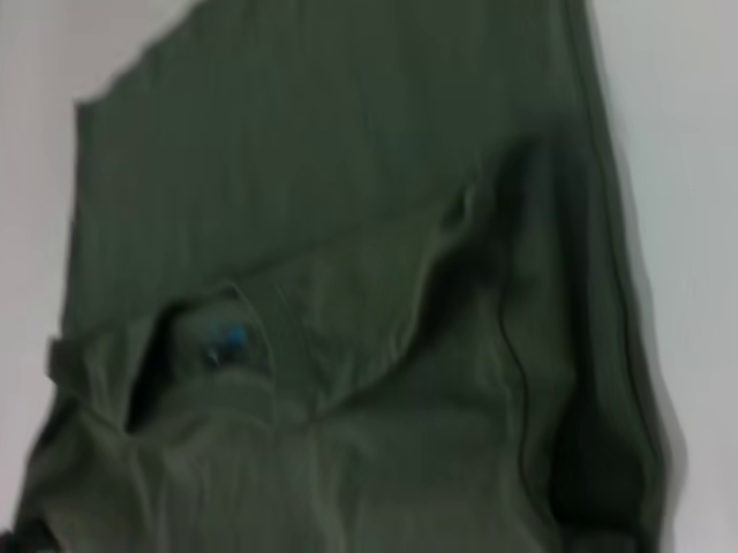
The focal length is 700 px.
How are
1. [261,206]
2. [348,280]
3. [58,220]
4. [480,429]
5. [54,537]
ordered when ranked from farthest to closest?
[58,220]
[54,537]
[261,206]
[348,280]
[480,429]

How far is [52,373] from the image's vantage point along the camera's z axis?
1.951 feet

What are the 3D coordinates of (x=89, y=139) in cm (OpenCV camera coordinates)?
(-27.0, -13.1, 66.4)

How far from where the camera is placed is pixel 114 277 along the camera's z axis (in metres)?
0.571

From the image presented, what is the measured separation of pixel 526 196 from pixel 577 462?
109 mm

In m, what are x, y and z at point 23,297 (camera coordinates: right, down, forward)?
(-0.364, 0.020, 0.728)

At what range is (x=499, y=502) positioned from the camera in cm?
27.9

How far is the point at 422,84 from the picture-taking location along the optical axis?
0.355 meters

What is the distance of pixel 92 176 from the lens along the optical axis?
64.2 centimetres

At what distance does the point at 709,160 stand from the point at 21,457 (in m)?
0.641

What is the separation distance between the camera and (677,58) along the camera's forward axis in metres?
0.261

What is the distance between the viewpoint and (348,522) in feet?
1.108

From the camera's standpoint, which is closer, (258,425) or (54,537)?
(258,425)

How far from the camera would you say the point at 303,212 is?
407 millimetres

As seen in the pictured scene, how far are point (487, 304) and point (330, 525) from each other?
0.140 m

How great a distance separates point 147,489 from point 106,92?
37.7 centimetres

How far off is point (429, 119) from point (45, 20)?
2.285 ft

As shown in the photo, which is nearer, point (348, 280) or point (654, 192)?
point (654, 192)

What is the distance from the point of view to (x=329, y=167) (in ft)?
1.304

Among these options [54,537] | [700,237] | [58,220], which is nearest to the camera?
[700,237]

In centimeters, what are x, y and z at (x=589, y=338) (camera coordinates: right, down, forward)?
(8.1, 2.2, 26.5)

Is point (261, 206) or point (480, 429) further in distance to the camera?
point (261, 206)

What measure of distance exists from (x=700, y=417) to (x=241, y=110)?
35.4 centimetres
